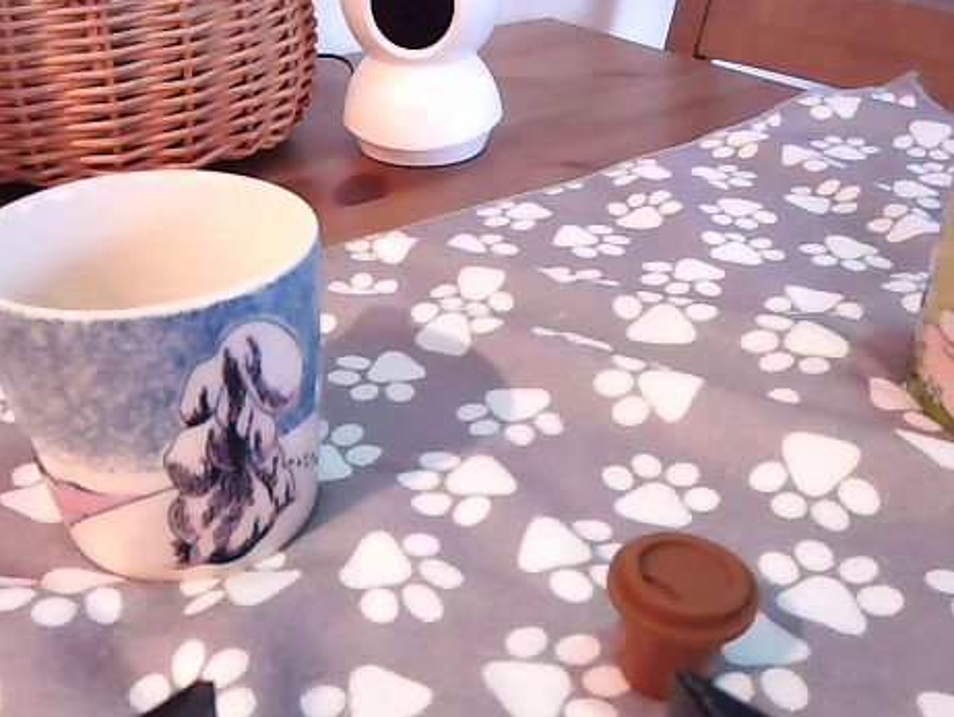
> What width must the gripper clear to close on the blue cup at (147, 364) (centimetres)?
~7.0cm
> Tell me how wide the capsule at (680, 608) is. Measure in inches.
~1.2in
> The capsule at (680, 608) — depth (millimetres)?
~185mm
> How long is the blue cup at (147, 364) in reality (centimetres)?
~9.9cm
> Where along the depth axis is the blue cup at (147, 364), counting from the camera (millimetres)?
~189mm
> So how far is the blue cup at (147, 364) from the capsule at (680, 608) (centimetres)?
~11.6cm
